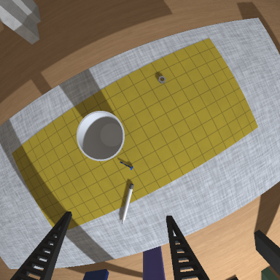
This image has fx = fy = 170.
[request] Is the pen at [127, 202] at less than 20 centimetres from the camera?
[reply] nope
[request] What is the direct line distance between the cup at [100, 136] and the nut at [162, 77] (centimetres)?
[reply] around 20.3 centimetres
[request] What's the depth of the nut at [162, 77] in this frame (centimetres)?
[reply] around 38.2 centimetres
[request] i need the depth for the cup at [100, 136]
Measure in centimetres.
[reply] around 39.4 centimetres
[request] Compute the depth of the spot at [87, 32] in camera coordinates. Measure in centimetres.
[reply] around 118.8 centimetres
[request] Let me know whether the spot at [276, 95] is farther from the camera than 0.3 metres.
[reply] yep
